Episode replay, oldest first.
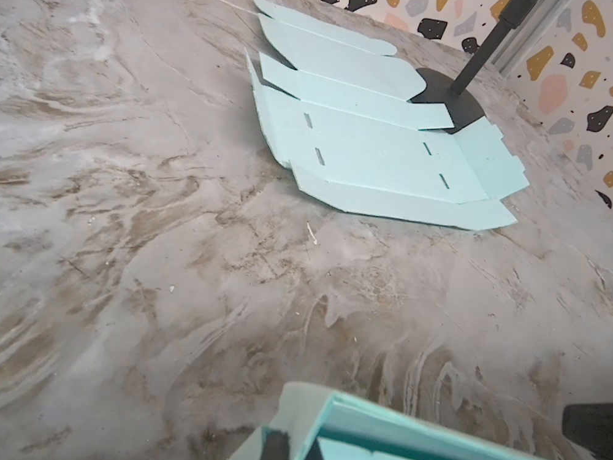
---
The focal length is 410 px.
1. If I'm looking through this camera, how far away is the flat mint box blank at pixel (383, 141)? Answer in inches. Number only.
16.5
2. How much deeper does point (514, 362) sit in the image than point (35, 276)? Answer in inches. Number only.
4.5
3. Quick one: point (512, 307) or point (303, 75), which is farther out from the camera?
point (303, 75)
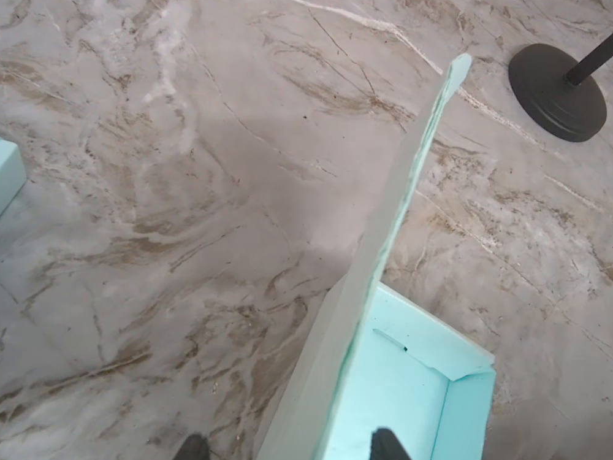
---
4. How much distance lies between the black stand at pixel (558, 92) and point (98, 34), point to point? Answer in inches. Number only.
17.2
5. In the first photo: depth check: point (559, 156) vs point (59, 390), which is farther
point (559, 156)
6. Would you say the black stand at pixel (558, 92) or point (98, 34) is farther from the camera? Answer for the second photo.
black stand at pixel (558, 92)
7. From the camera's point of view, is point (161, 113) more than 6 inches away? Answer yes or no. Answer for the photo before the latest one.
yes
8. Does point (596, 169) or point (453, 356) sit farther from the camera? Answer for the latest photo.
point (596, 169)
